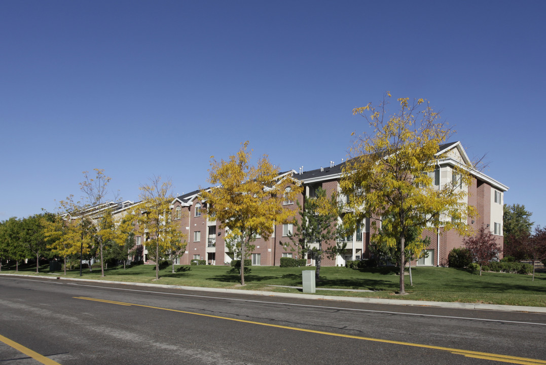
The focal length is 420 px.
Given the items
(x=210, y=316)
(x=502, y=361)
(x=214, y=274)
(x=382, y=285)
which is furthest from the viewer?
(x=214, y=274)

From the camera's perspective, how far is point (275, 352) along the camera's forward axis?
7164 mm

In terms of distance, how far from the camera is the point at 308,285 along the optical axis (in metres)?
20.7

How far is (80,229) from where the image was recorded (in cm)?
3938

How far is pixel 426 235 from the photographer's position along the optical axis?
35438mm

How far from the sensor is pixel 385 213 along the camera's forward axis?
19188 mm

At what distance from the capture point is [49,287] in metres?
24.8

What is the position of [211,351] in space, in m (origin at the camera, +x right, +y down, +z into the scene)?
(-1.05, 2.90, 7.27)

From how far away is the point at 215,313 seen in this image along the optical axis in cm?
1243

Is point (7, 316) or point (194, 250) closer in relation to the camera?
point (7, 316)

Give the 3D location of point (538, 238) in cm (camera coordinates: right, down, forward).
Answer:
(1910, 403, 3048)

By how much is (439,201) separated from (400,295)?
4185 mm

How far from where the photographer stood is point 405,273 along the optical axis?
99.7ft

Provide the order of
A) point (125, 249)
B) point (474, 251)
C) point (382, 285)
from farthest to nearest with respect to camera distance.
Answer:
point (125, 249), point (474, 251), point (382, 285)

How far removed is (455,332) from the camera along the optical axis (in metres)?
8.96

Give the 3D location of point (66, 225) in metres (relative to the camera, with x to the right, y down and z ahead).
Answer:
(-21.43, 4.50, 44.03)

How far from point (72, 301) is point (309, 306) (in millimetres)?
8940

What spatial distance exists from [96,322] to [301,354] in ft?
20.6

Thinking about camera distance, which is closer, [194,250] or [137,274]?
[137,274]

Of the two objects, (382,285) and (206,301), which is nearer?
(206,301)

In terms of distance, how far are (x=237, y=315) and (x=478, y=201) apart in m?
38.2

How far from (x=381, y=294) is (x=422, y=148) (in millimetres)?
6443

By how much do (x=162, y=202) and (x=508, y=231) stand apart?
222 feet
